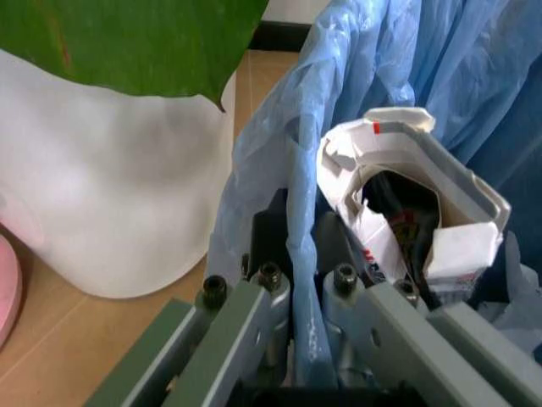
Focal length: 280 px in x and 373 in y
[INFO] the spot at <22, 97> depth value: 18.4 centimeters.
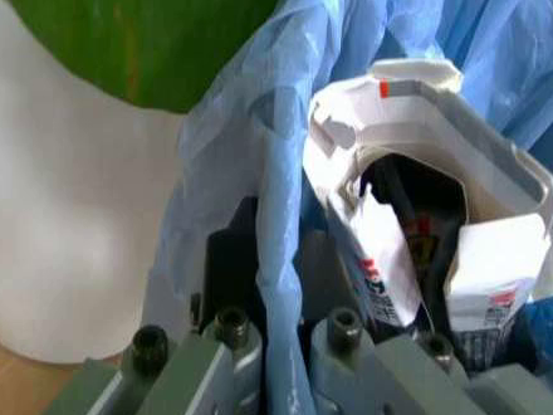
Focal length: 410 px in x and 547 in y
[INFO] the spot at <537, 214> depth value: 12.3 centimeters.
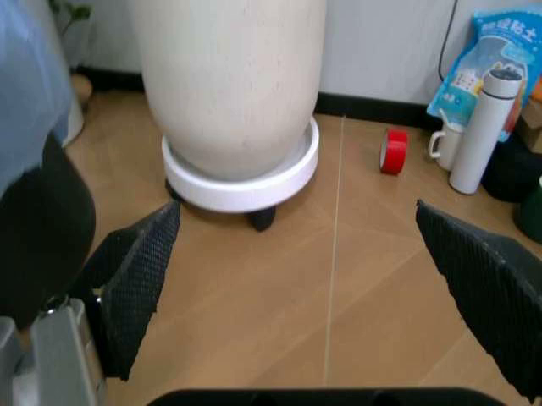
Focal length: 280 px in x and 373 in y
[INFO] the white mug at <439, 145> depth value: 75.6 centimeters.
